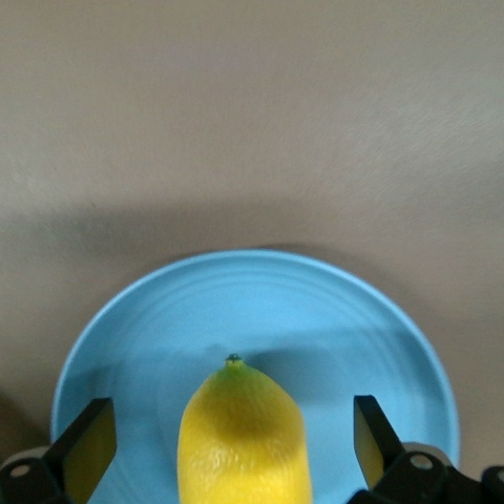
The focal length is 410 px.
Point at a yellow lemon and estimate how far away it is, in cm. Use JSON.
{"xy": [244, 435], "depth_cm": 15.9}
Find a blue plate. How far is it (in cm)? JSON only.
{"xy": [259, 305], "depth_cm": 20.2}
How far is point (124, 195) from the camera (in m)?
0.206
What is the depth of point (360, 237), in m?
0.205
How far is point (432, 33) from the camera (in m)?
0.189
